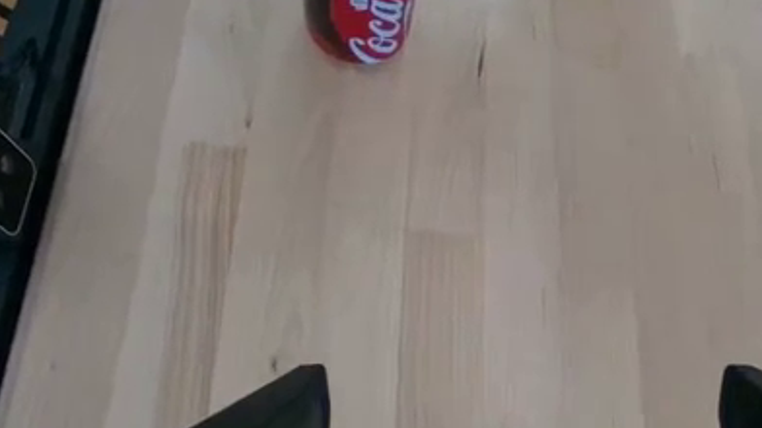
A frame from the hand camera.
- How much left-right adjustment before the fingers are lined up with the red can seen at column 368, row 2 (centimeters)? Use a full sentence.
- The lateral shift required before the jaws line up with the red can seen at column 368, row 2 is 6.6 centimeters to the left.
- image from the wrist: is it up or down to get on the red can seen at column 368, row 2
Use a full sentence.
- Pointing the TCP at the red can seen at column 368, row 2 means moving it in the image up.
- how far ahead of the gripper tips is the red can seen at column 368, row 2 along its axis
Report lengths in centimeters. Use a full sentence.
- The axial distance from the jaws to the red can seen at column 368, row 2 is 27.9 centimeters.
